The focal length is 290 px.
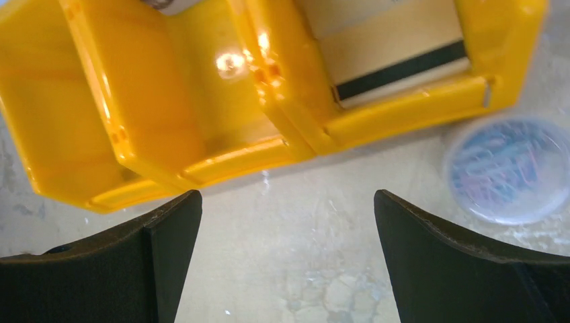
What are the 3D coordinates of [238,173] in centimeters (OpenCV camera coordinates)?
(-4.0, 0.5, 22.8)

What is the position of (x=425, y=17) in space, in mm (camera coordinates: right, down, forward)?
(88, -97, 189)

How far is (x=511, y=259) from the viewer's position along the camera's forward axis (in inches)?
2.48

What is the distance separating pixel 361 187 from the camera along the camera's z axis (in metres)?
0.23

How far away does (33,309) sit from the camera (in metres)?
0.06

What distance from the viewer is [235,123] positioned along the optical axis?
0.26m

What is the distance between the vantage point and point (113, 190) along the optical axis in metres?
0.26

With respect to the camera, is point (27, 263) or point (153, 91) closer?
point (27, 263)

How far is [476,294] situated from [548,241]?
0.596ft

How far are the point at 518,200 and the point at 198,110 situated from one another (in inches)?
10.03

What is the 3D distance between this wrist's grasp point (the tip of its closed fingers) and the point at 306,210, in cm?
10.6

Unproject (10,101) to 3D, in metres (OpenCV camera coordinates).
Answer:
(-0.236, -0.055, 0.243)

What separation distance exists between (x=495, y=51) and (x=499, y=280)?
135mm

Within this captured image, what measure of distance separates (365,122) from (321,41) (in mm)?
77

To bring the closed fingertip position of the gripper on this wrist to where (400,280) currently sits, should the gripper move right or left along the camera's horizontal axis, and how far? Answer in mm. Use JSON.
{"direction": "right", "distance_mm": 46}

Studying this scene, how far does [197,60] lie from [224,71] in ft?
0.10

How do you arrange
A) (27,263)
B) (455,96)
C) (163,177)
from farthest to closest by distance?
(163,177)
(455,96)
(27,263)

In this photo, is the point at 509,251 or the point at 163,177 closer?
the point at 509,251

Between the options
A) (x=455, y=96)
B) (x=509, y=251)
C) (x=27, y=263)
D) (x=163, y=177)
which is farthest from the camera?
(x=163, y=177)

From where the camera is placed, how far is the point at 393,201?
0.407 ft

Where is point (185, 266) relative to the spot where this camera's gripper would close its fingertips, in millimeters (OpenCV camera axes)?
(-44, 29, -22)

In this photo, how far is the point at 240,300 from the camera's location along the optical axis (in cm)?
29.9

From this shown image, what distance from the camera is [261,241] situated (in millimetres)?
274

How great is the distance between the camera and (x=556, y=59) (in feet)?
0.57

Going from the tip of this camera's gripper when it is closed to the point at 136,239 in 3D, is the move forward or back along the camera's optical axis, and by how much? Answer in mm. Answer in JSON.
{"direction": "back", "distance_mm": 63}

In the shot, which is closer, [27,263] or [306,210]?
[27,263]

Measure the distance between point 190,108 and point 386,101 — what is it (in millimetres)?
173
